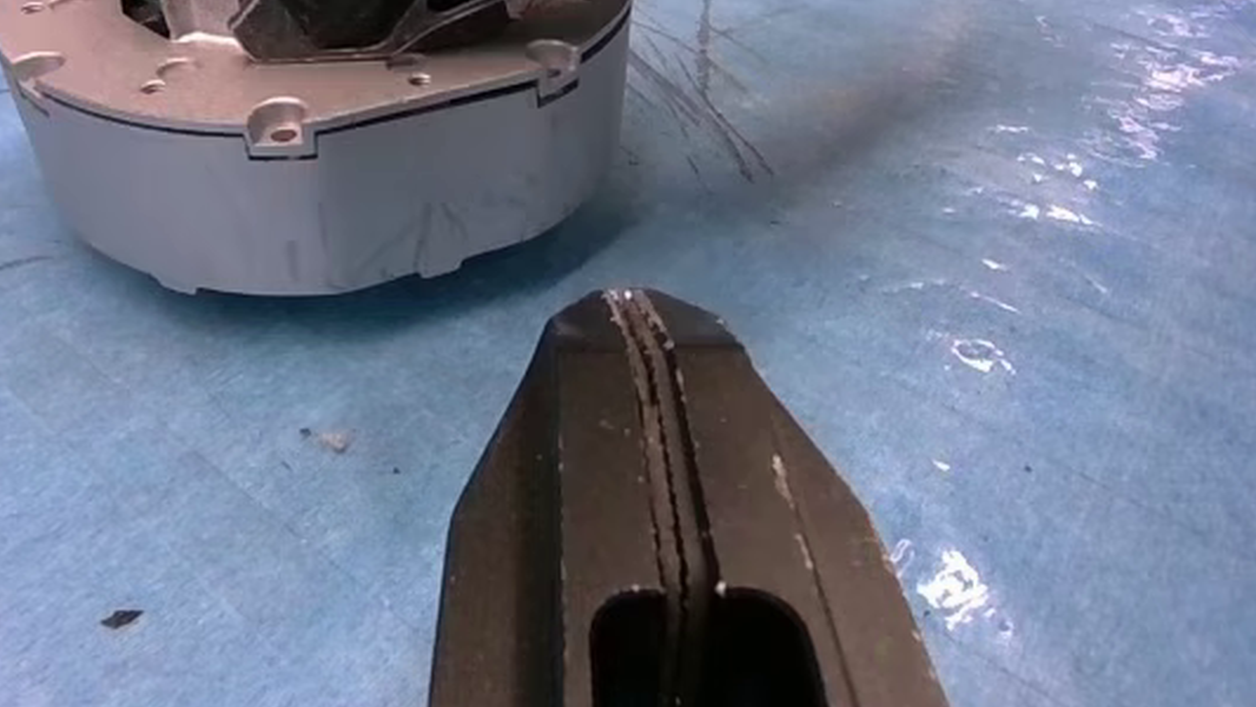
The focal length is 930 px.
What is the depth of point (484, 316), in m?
0.13
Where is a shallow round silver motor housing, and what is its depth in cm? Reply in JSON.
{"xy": [210, 168], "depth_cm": 10.9}
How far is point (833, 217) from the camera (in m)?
0.16
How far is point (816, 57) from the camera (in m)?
0.21
